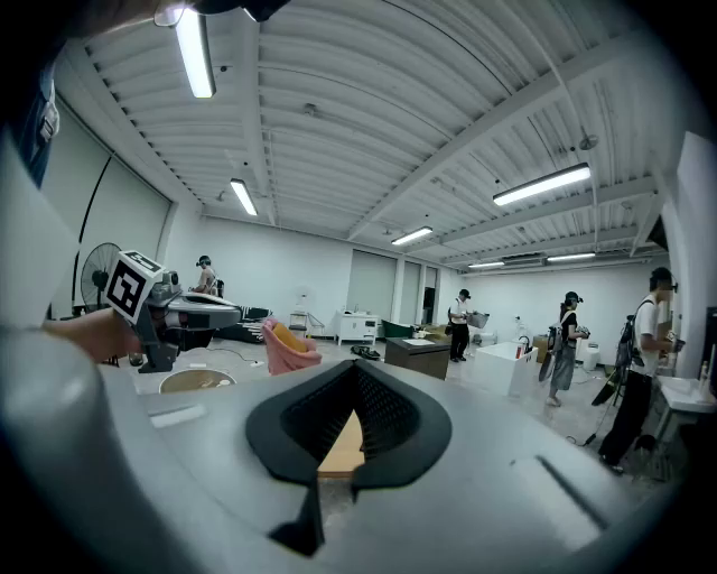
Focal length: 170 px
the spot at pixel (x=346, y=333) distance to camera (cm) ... 399.2
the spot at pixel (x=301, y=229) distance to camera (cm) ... 392.1
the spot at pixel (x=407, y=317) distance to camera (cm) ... 529.7
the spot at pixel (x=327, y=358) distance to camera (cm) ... 307.6
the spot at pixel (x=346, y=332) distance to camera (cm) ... 399.2
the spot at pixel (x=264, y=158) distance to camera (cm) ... 175.1
